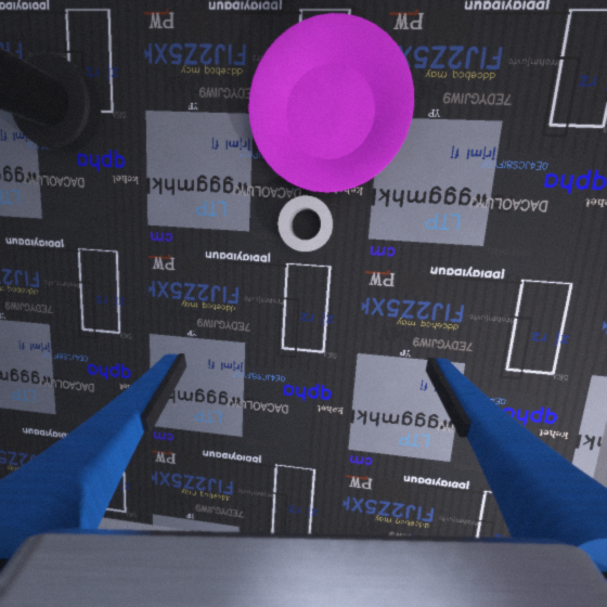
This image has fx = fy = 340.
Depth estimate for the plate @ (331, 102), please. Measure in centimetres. 33.6 centimetres.
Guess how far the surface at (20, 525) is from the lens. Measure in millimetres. 63 millimetres.
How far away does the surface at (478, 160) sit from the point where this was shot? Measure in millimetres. 335 millimetres.
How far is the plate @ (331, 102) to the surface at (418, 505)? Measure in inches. 17.8 inches.
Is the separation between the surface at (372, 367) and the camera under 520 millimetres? Yes.
